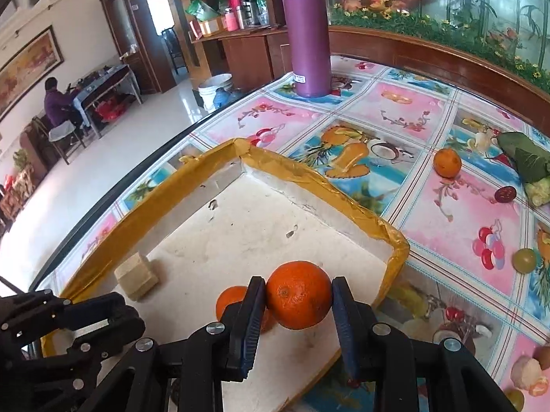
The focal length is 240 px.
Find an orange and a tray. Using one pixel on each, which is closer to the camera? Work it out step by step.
Orange: pixel (299, 299), depth ~ 10.6 cm
Tray: pixel (199, 266), depth ~ 19.0 cm
Comparison: 10.6 < 19.0
Answer: orange
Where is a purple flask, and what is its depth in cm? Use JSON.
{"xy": [307, 34], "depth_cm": 27.3}
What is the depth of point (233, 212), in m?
0.218
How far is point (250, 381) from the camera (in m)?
0.133
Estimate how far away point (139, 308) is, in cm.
17.0
